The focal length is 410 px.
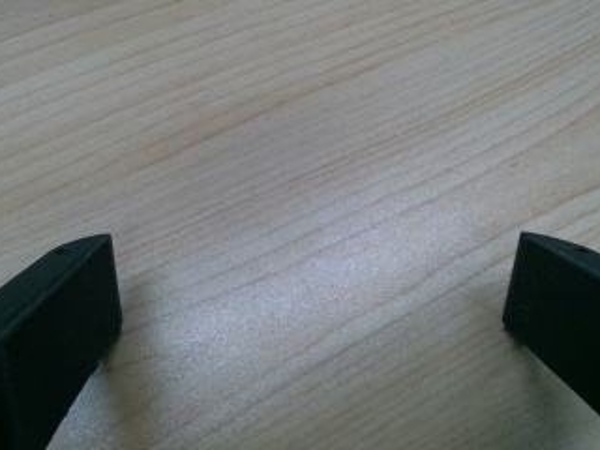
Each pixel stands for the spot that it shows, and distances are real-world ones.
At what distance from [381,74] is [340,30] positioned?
0.090 feet

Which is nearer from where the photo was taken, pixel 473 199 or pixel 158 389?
pixel 158 389

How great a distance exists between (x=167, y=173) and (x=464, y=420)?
11.3cm

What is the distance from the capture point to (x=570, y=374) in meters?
0.082

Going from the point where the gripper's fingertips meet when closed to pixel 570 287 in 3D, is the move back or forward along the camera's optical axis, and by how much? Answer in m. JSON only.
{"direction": "back", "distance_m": 0.033}

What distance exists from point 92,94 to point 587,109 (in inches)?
7.10

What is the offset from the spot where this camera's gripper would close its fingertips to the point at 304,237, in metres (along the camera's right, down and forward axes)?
(0.001, -0.004, 0.012)

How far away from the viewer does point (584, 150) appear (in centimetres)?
14.6

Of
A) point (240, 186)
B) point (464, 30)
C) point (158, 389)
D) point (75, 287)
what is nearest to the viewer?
point (75, 287)

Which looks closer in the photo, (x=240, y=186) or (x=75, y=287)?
(x=75, y=287)

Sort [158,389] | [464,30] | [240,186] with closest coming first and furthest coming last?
[158,389] < [240,186] < [464,30]

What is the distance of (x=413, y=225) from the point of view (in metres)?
0.131

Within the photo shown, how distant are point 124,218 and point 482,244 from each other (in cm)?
11.2

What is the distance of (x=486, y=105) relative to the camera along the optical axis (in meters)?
0.152

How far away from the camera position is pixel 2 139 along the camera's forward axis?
0.449ft

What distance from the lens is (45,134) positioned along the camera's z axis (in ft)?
0.452

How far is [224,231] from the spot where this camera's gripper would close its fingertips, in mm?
28

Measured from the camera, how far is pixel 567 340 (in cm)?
8.2

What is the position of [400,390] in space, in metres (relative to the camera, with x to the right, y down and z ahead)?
(0.027, 0.044, 0.111)

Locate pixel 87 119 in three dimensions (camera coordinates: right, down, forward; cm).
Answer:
(-7.7, -3.8, 14.1)

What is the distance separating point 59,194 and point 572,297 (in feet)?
0.464

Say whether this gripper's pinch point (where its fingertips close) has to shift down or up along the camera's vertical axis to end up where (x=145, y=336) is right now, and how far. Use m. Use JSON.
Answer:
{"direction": "down", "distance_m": 0.024}

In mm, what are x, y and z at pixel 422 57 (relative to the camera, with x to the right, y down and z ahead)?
(47, -65, 162)

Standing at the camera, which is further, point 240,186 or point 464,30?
point 464,30

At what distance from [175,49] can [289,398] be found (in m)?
0.133

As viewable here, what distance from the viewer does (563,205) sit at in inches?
5.34

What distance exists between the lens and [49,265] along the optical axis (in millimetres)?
73
